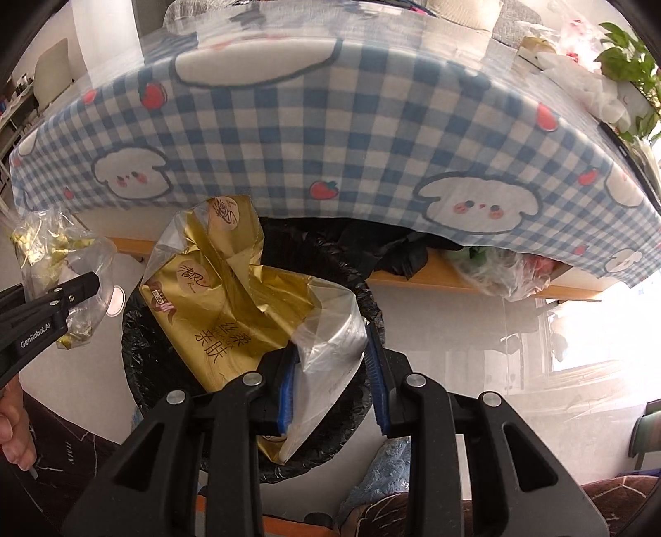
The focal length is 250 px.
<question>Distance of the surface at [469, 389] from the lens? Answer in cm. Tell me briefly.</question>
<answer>The surface at [469, 389] sits about 45.8 centimeters away.</answer>
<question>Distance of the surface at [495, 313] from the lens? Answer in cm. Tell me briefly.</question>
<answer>The surface at [495, 313] sits about 53.7 centimeters away.</answer>
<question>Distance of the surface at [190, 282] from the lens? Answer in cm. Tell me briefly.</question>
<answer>The surface at [190, 282] sits about 12.8 centimeters away.</answer>
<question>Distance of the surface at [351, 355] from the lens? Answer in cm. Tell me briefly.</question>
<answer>The surface at [351, 355] sits about 10.4 centimeters away.</answer>
